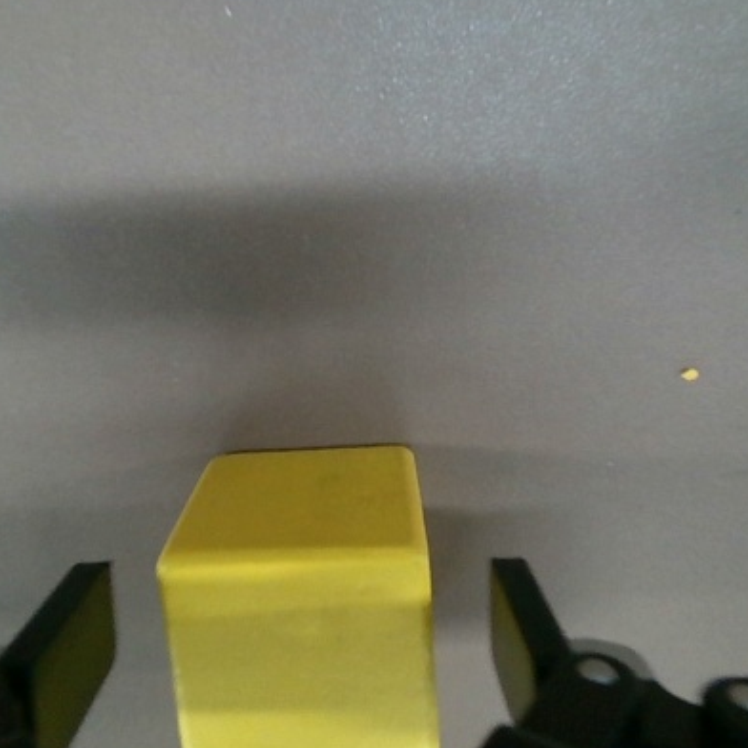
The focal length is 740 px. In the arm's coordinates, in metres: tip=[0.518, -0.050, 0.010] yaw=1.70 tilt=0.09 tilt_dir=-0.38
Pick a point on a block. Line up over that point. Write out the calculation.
Block: at (296, 609)
Going straight down, the gripper lands at: (301, 582)
Gap right in the picture ≈ 0.003 m
Gap up in the picture ≈ 0.012 m (as if seen from straight overhead; perspective puts the point's pixel below the landing spot)
Picture right, in the arm's axes = (cos(yaw), sin(yaw)) = (cos(1.70), sin(1.70)) = (-0.129, 0.992)
Picture up, in the arm's axes = (-sin(yaw), cos(yaw)) = (-0.992, -0.129)
Move = gap right · picture right + gap up · picture up = 0.003 · (-0.129, 0.992) + 0.012 · (-0.992, -0.129) = (-0.012, 0.001) m
Target = tip + move = (0.518, -0.050) + (-0.012, 0.001) = (0.506, -0.049) m
Distance to move = √((-0.012)² + 0.001²) = 0.012 m
Lined up before the move (within 0.02 m)? 0.012 < 0.02, so yes
